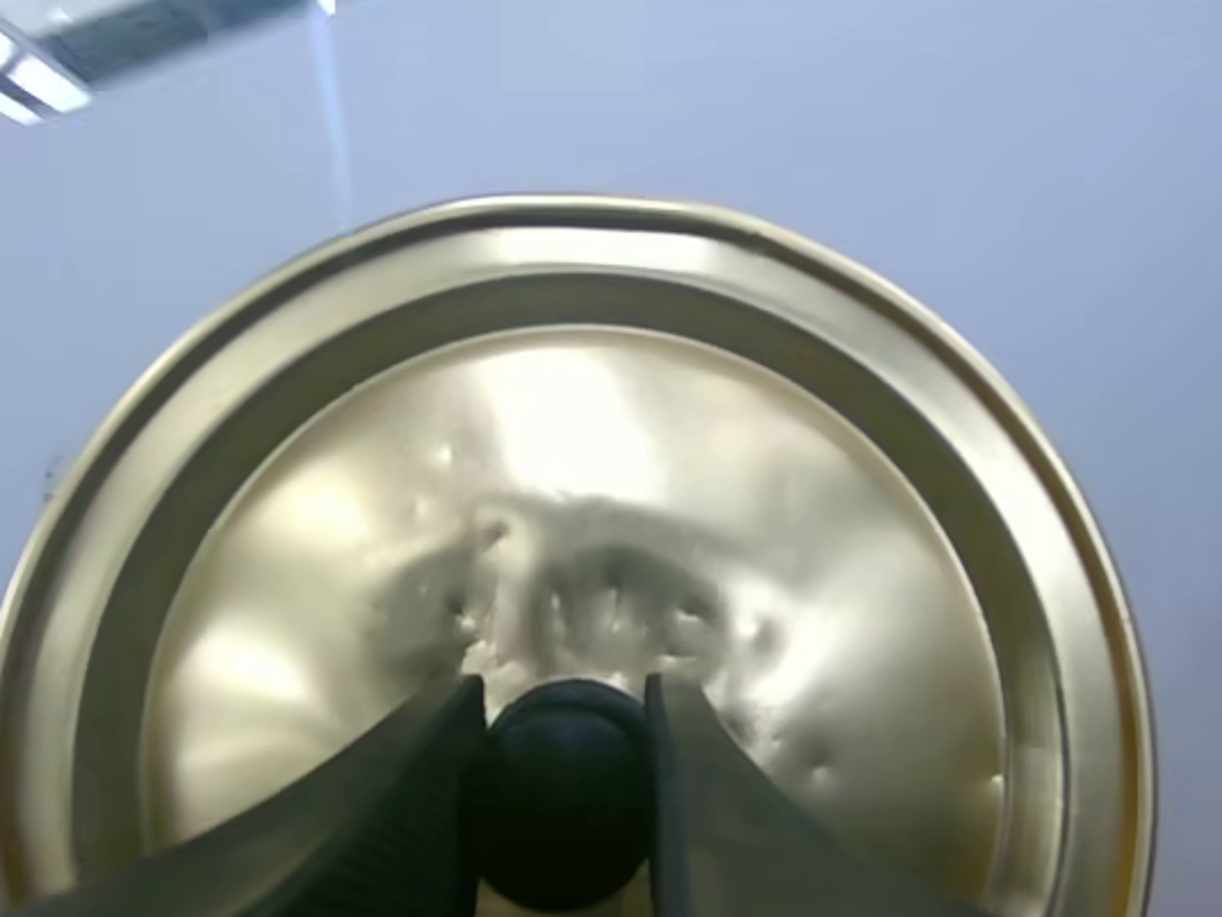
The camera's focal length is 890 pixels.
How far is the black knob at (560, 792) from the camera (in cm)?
11.3
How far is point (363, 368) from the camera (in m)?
0.152
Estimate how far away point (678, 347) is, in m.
0.154
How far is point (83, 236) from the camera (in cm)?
45.9
